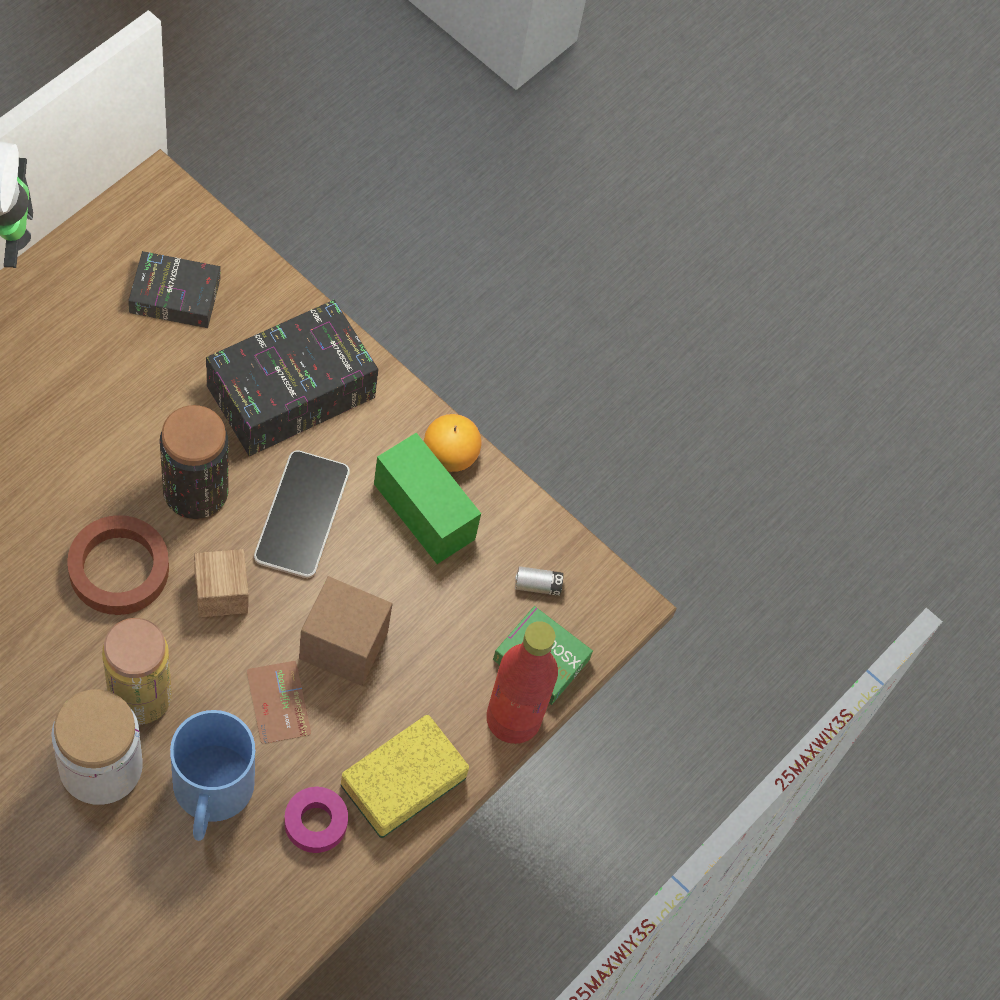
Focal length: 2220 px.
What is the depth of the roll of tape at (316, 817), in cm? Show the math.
True span ≈ 6.8 cm
Edge pixels: (316, 787), (316, 852)
Span in pixels = 852 - 787 = 65 px
Depth = focal length × true span / span in pixels = 2220 × 6.8 / 65 = 232.2 cm
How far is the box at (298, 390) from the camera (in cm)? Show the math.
True span ≈ 11.8 cm
Edge pixels: (270, 329), (314, 425)
Span in pixels = √((314 - 270)² + (425 - 329)²) = 106 px
Depth = focal length × true span / span in pixels = 2220 × 11.8 / 106 = 247.1 cm
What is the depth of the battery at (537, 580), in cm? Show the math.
True span ≈ 5.0 cm
Edge pixels: (516, 577), (562, 584)
Span in pixels = √((562 - 516)² + (584 - 577)²) = 47 px
Depth = focal length × true span / span in pixels = 2220 × 5.0 / 47 = 236.2 cm
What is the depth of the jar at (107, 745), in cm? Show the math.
True span ≈ 8.2 cm
Edge pixels: (55, 751), (139, 742)
Span in pixels = √((139 - 55)² + (751 - 742)²) = 84 px
Depth = focal length × true span / span in pixels = 2220 × 8.2 / 84 = 216.7 cm
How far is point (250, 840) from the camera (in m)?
2.296
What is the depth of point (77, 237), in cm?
258.9
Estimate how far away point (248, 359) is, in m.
2.464
